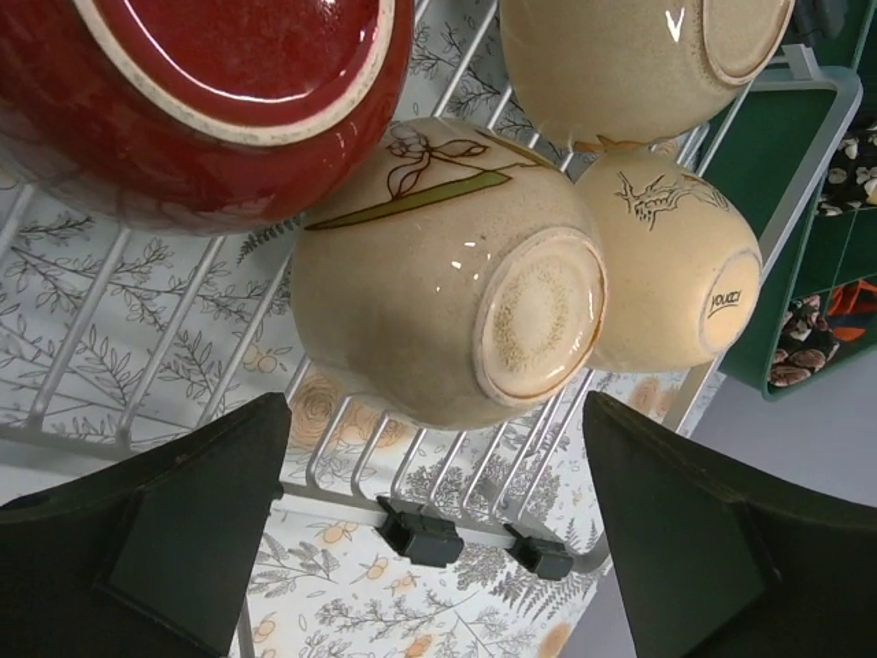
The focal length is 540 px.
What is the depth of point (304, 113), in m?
0.11
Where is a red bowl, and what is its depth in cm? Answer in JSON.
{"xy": [214, 117], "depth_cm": 9.8}
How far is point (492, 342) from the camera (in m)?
0.16
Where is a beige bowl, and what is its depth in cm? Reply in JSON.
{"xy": [448, 284], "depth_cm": 15.0}
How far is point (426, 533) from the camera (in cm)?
20.8
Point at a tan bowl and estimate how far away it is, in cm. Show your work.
Location: (610, 74)
Edges: (510, 75), (755, 75)
Size in the image = 755 - 510 = 245 px
Physical size ≈ 8.8 cm
Depth = focal length × physical size / size in the image = 540 × 8.8 / 245 = 19.4 cm
